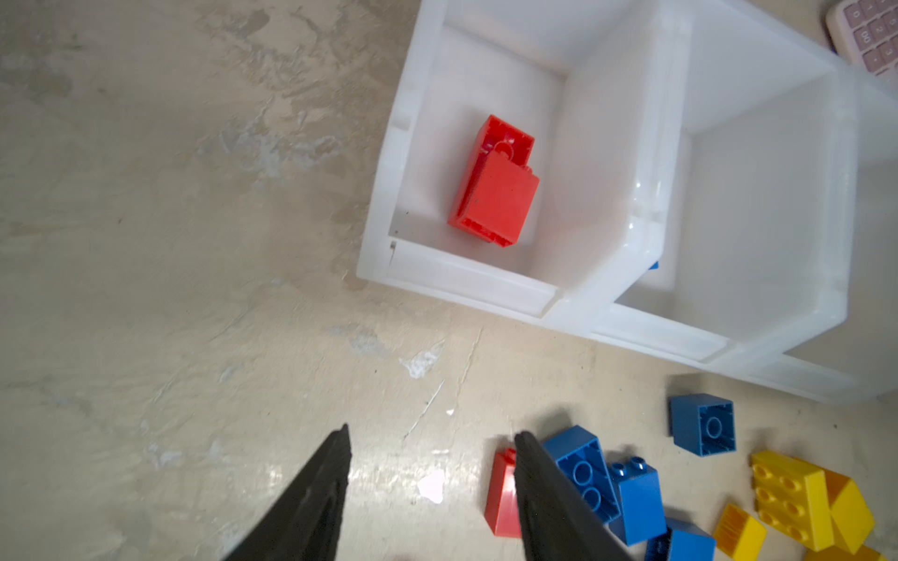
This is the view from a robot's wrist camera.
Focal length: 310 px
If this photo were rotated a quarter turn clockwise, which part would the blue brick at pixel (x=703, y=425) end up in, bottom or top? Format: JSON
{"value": "bottom"}

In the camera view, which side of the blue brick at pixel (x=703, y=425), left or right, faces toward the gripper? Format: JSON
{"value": "left"}

